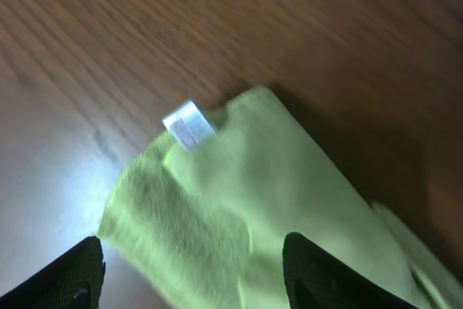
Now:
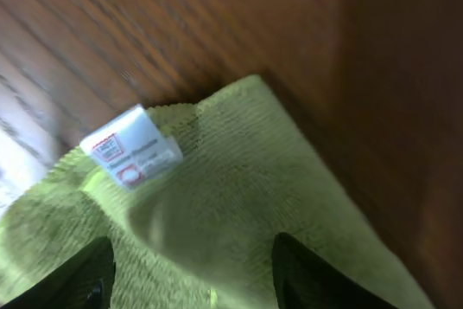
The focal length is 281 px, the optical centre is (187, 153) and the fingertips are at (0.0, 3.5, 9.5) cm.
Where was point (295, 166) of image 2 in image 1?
[295, 143]
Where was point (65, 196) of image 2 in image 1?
[152, 168]
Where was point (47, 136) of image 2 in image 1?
[143, 135]
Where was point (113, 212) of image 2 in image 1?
[180, 173]
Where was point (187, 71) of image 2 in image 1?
[223, 88]
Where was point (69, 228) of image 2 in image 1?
[155, 188]
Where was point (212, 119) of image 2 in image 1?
[236, 113]
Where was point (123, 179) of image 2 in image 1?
[185, 143]
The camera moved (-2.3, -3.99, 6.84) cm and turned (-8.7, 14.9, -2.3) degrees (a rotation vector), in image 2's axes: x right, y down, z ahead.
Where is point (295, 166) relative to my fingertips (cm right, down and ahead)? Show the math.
Same point in image 1: (295, 143)
Lens distortion: small
Corrected for the turn = (295, 143) rotated by (8.7, -14.9, 2.3) degrees = (219, 104)
Parallax in x = 219 − 295 = -76 px
Pixels from centre = 219 − 187 = 32 px
Depth = (focal length × move right − pixels from centre × move ahead) / parallax = (281 × (-2.3) − 32 × 6.84) / (-76) = (-646.3 − 218.88) / (-76) = -865.18 / (-76) = 11.4 cm
Right of the camera = (x − centre x) × depth / focal length = (295 − 187) × 11.4 / 281 = 4.4 cm
Down from the camera = (y − centre y) × depth / focal length = (166 − 153) × 11.4 / 281 = 0.5 cm
From the fingertips = (right, down, depth) − fingertips = (4.4, 0.5, 11.4) − (0.0, 3.5, 9.5) = (4.4, -3.0, 1.9) cm
Between the fingers? no
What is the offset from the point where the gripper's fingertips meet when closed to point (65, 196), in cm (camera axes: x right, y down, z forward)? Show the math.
Same point in image 1: (152, 168)
Lens distortion: small
Corrected for the turn = (152, 168) rotated by (8.7, -14.9, 2.3) degrees = (73, 121)
Parallax in y = 121 − 196 = -75 px
Pixels from centre = 121 − 153 = -32 px
Depth = (focal length × move down − pixels from centre × move ahead) / parallax = (281 × (-3.99) − (-32) × 6.84) / (-75) = (-1121.19 − (-218.88)) / (-75) = -902.31 / (-75) = 12.0 cm
Right of the camera = (x − centre x) × depth / focal length = (65 − 187) × 12.0 / 281 = -5.2 cm
Down from the camera = (y − centre y) × depth / focal length = (196 − 153) × 12.0 / 281 = 1.8 cm
From the fingertips = (right, down, depth) − fingertips = (-5.2, 1.8, 12.0) − (0.0, 3.5, 9.5) = (-5.2, -1.7, 2.5) cm
Between the fingers? no
